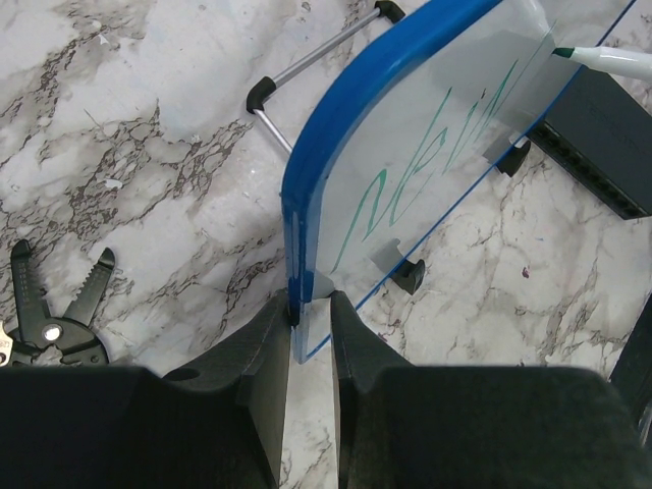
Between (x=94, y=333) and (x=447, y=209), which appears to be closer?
(x=94, y=333)

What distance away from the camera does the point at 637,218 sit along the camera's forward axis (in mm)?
390

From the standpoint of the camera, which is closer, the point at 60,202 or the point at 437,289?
the point at 60,202

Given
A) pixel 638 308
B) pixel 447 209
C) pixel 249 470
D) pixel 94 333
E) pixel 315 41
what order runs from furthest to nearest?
pixel 638 308 → pixel 447 209 → pixel 315 41 → pixel 94 333 → pixel 249 470

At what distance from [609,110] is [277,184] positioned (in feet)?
1.075

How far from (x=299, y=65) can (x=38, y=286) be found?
208mm

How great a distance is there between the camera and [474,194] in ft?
1.075

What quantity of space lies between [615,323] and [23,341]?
1.532ft

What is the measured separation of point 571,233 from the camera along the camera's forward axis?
369mm

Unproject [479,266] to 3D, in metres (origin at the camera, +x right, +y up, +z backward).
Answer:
(0.121, -0.014, -0.322)

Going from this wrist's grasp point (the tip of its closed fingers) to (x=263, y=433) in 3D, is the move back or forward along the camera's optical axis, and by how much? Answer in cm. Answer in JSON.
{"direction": "back", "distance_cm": 6.1}

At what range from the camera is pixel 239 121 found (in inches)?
10.04

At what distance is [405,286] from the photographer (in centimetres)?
28.3

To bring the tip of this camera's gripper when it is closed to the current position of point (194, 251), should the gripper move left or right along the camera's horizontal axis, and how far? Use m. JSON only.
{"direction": "left", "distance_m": 0.073}

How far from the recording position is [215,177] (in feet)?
0.805

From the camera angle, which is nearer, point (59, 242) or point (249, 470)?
point (249, 470)

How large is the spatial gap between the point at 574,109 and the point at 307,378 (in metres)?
0.325

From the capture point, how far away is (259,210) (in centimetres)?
25.4

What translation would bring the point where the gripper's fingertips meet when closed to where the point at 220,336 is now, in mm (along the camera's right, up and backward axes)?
(-58, -33, -88)

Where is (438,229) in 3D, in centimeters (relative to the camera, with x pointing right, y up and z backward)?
(8.4, 1.5, -30.9)

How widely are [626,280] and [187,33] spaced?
44.4 cm

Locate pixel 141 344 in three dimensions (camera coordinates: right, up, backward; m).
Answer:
(-0.104, -0.053, -0.220)

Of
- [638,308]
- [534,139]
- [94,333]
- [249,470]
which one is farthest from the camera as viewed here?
[638,308]

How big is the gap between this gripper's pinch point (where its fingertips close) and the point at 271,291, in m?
0.107

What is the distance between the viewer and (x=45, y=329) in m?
0.198

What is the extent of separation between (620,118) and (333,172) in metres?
0.429

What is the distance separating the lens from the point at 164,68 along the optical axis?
0.788 ft
